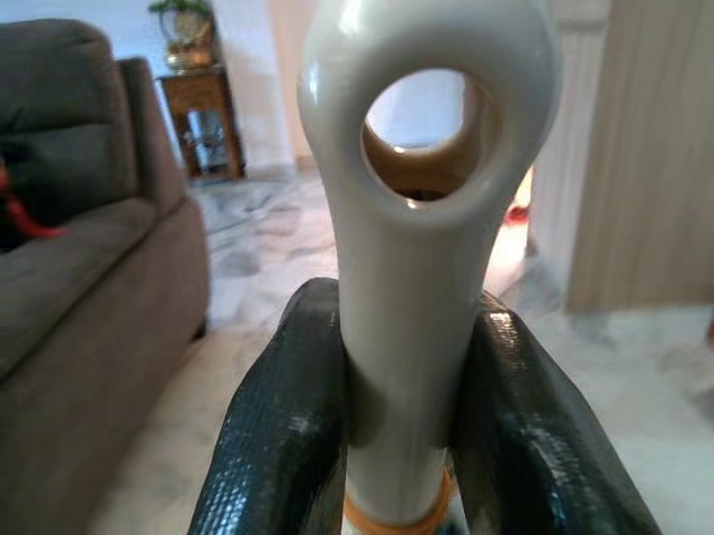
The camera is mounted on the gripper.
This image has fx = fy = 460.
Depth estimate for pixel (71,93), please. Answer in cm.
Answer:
92.9 cm
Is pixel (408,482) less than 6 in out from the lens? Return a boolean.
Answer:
true
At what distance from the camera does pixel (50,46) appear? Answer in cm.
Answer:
91.2 cm
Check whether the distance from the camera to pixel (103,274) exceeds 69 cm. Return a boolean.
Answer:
true
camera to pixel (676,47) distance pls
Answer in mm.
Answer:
1028 mm
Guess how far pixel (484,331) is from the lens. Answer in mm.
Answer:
74 mm
